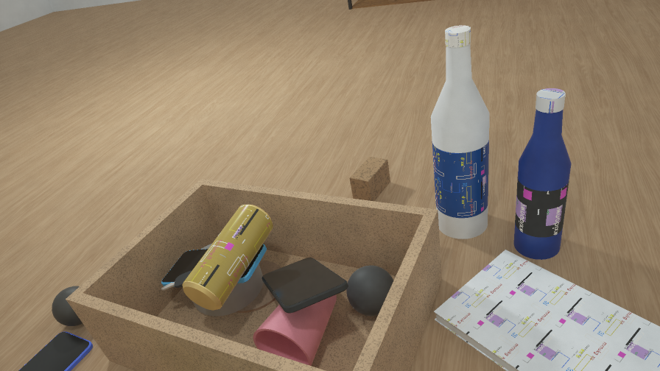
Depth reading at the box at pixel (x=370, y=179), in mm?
about 777mm
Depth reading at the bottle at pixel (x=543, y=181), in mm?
about 560mm
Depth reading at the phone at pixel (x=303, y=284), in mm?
about 535mm
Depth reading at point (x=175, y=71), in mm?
about 1677mm
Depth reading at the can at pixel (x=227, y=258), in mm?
about 548mm
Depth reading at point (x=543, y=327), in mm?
about 523mm
